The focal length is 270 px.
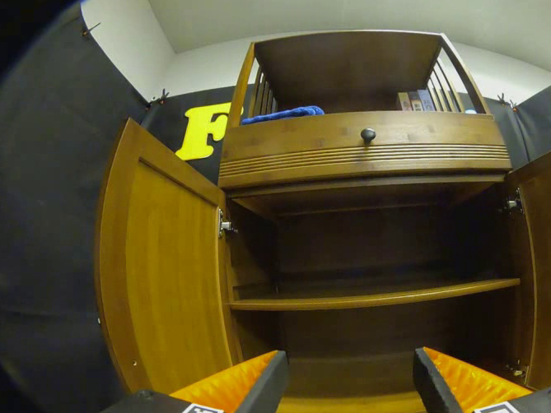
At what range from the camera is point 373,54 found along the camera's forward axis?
27.42 inches

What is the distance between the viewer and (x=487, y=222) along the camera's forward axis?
43.5 centimetres

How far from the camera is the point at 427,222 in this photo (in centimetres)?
71.9

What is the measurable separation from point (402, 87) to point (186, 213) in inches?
35.54

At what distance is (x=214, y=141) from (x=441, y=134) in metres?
0.899

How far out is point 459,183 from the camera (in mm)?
400

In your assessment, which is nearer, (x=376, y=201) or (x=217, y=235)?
(x=217, y=235)

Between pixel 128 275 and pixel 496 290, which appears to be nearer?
pixel 128 275

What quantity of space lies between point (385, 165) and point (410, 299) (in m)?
0.267

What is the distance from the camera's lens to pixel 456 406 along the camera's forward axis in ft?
0.167

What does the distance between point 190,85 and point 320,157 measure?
127.5 centimetres

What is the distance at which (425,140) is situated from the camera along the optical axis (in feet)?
1.387

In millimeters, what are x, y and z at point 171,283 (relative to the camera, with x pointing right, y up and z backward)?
(-132, -99, -293)

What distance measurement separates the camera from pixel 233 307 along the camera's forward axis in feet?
1.448

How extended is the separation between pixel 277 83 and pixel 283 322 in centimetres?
94.4

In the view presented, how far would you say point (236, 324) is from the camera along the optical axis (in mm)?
457

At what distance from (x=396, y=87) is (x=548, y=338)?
99.3 centimetres

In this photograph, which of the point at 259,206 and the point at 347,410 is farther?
the point at 259,206

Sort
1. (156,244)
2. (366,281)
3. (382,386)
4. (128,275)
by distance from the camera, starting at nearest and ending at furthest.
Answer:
(128,275) → (156,244) → (382,386) → (366,281)

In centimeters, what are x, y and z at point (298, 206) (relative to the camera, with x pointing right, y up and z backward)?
(6.0, -0.1, -68.9)

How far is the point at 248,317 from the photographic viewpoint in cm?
52.3

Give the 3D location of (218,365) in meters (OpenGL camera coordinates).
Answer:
(-0.110, -0.274, -0.341)

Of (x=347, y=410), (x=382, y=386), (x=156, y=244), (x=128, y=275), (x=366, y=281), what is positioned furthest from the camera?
(x=366, y=281)
